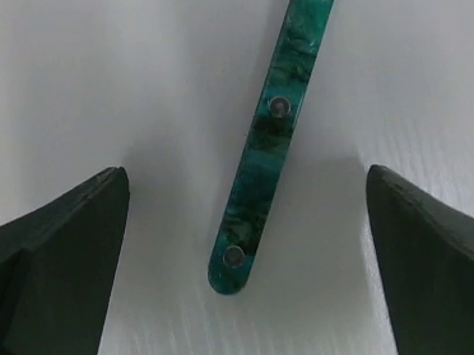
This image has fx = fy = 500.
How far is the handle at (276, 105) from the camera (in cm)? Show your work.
Actual size ≈ 1.2 cm
Edges: (259, 100), (298, 112)
Apparent size = sqrt((298 - 259)^2 + (112 - 100)^2) = 41 px
Depth = focal length * actual size / apparent size = 500 * 1.2 / 41 = 14.6 cm
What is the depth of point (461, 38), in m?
0.151
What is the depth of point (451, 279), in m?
0.087
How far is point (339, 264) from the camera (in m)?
0.147
